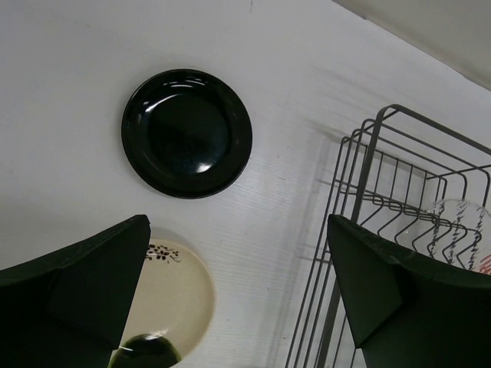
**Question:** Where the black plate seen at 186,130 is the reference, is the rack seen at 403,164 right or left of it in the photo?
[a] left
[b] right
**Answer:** b

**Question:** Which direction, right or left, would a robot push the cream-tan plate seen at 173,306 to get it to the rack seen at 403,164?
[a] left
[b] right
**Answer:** b

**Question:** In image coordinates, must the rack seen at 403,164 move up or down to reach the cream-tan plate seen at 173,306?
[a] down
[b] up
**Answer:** a

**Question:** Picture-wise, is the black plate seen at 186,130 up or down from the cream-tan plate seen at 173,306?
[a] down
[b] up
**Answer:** b

